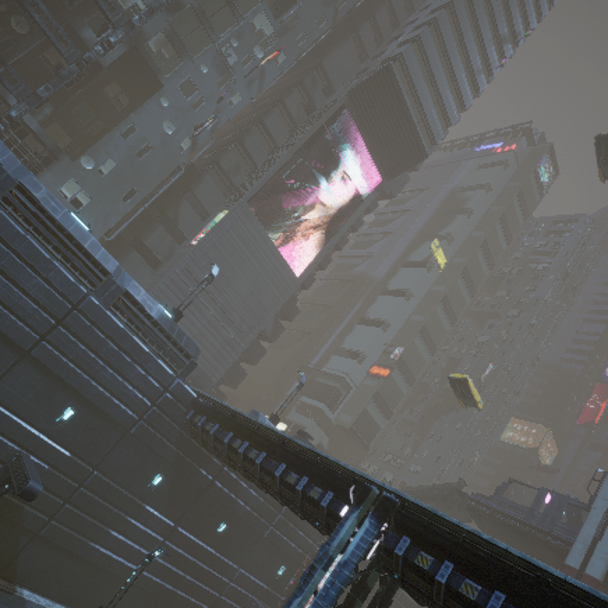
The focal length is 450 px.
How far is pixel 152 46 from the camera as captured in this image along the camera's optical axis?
33.7 m

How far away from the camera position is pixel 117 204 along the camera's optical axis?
1281 inches

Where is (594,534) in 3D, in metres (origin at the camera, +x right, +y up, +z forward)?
(19.79, -15.83, 29.69)

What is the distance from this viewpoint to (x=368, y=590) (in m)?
14.0

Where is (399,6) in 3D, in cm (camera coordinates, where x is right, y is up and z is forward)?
(967, 3020, 5118)

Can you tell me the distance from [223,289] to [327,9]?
2683cm

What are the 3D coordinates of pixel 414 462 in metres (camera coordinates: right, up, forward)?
(16.89, -24.43, 66.55)

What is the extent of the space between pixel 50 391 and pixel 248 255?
21.5 meters

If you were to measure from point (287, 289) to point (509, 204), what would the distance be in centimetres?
4943

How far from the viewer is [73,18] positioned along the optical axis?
30.4m

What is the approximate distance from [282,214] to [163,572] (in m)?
48.7

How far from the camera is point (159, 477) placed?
73.5ft

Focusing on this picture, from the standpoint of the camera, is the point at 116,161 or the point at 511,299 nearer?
the point at 116,161

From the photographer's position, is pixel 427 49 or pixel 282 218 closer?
pixel 427 49

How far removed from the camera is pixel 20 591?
18.0 meters

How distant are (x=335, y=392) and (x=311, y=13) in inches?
1578

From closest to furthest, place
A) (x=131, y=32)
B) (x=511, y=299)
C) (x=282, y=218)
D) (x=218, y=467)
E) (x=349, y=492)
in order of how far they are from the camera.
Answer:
(x=349, y=492), (x=218, y=467), (x=131, y=32), (x=282, y=218), (x=511, y=299)

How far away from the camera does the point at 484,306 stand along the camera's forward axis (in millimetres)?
82212

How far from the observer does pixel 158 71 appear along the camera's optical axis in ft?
112

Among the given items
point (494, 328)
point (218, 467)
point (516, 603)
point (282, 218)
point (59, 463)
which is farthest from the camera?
point (494, 328)

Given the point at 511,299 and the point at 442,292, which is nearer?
the point at 442,292

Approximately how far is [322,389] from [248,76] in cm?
3705

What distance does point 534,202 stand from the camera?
7927 cm
